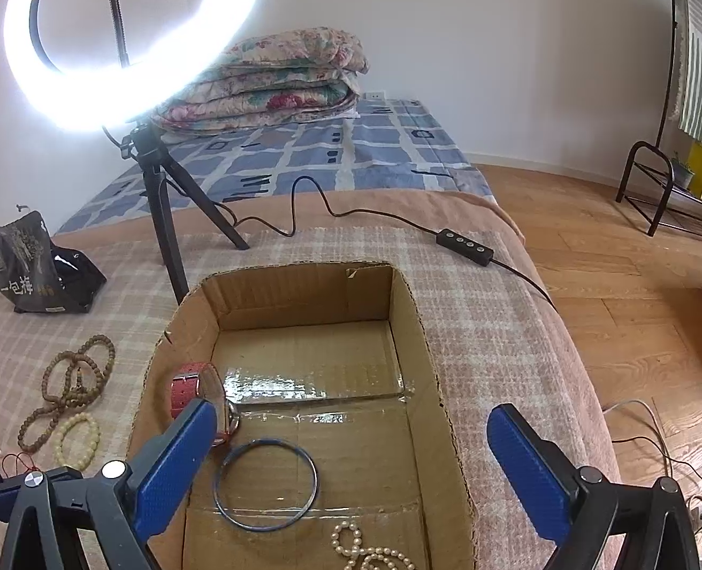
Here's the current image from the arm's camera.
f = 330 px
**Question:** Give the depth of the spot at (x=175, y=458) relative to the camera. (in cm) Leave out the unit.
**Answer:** 7.4

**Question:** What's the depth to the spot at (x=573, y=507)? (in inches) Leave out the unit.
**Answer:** 2.0

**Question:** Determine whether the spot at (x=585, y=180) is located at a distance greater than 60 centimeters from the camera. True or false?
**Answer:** true

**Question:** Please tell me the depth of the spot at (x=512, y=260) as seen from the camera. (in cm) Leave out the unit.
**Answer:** 35.7

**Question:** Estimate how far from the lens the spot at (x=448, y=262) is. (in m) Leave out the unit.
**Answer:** 0.351

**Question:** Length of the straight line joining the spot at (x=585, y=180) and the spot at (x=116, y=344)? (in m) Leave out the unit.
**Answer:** 2.023

